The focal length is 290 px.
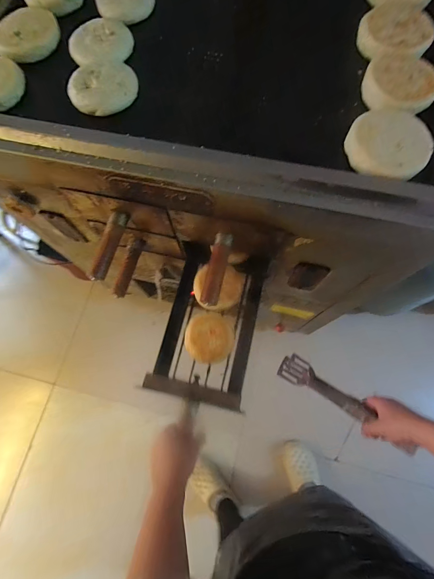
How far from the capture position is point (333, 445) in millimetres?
1144

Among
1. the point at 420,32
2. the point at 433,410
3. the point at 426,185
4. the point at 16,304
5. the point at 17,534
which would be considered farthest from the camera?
the point at 16,304

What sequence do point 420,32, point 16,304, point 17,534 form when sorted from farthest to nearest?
point 16,304 > point 17,534 > point 420,32

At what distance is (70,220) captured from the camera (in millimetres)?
623

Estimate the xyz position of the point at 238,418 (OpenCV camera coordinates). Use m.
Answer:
(0.090, 0.537, 1.207)

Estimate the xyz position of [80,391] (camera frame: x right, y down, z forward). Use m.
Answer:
(-0.595, 0.445, 1.260)

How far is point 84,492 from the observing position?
1.165m

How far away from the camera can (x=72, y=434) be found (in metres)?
1.217

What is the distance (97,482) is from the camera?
1.186m

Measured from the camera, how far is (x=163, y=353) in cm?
57.5

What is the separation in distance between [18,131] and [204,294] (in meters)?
0.373

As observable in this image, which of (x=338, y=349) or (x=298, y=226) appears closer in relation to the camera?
(x=298, y=226)

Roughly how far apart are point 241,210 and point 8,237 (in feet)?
5.124

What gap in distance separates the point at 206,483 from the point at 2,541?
0.809 metres

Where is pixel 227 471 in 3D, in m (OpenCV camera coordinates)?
(0.040, 0.672, 1.072)

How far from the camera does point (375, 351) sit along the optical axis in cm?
136.5

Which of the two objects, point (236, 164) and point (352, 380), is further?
point (352, 380)

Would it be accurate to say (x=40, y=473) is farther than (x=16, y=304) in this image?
No

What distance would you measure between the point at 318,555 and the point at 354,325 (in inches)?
40.75

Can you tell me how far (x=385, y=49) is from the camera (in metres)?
0.443

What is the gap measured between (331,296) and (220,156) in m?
0.431

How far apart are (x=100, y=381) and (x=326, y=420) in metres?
0.980

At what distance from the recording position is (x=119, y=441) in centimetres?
125.2
